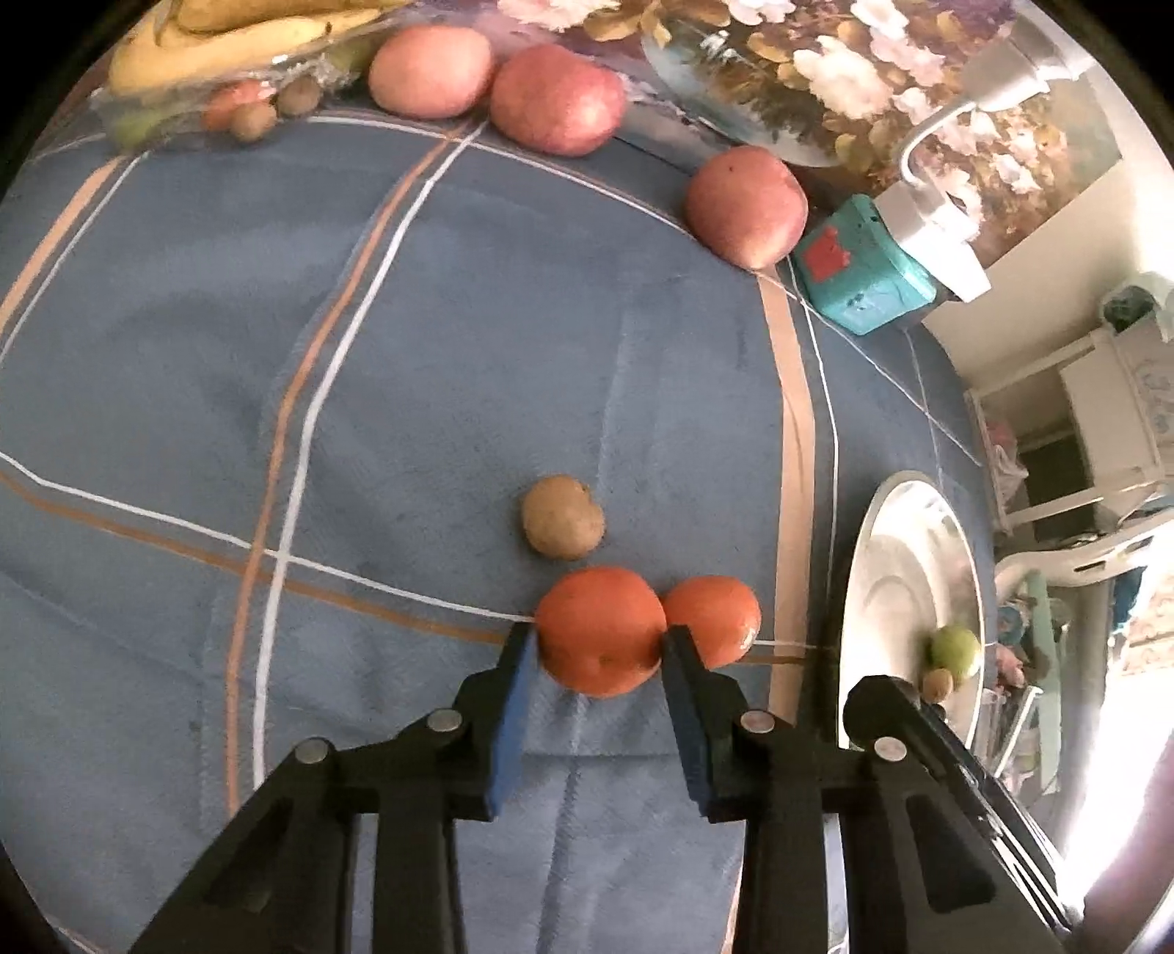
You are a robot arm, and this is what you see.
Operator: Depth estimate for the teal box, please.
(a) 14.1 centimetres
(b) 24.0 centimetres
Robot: (b)
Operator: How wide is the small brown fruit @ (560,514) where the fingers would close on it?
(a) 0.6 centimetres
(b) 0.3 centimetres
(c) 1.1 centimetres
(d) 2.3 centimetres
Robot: (d)
